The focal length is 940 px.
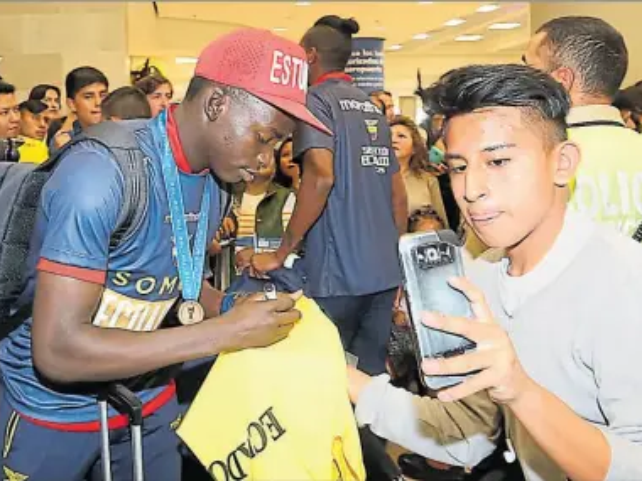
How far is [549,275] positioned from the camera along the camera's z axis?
147cm

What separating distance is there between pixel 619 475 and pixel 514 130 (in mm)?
521

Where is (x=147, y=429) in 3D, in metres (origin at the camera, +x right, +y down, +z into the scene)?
(-0.41, 0.45, 2.22)

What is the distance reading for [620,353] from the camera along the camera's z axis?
4.41 feet

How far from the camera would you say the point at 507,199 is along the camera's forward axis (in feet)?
4.64

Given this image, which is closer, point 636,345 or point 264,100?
point 636,345

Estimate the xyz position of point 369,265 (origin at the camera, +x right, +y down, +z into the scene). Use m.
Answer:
(0.20, 0.10, 3.86)

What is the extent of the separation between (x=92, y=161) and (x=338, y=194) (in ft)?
7.05

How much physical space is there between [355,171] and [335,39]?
592 millimetres

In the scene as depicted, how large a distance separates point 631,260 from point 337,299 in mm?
2529

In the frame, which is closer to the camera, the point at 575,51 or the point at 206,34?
the point at 575,51

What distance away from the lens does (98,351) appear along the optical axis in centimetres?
175

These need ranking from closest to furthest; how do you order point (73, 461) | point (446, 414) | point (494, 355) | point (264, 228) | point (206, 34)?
point (494, 355) → point (446, 414) → point (73, 461) → point (264, 228) → point (206, 34)

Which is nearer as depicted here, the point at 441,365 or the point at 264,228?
the point at 441,365

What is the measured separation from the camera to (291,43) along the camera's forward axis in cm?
193

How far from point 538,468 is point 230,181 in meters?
0.89

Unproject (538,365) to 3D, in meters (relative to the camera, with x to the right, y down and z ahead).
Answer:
(0.34, 0.20, 1.47)

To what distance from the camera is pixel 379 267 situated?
3.89 meters

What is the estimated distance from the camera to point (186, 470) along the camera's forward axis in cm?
343

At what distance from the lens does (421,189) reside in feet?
17.8

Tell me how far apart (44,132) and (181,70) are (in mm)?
13297

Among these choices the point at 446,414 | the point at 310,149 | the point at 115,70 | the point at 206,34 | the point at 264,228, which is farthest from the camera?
the point at 206,34

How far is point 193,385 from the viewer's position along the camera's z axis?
2.60 meters
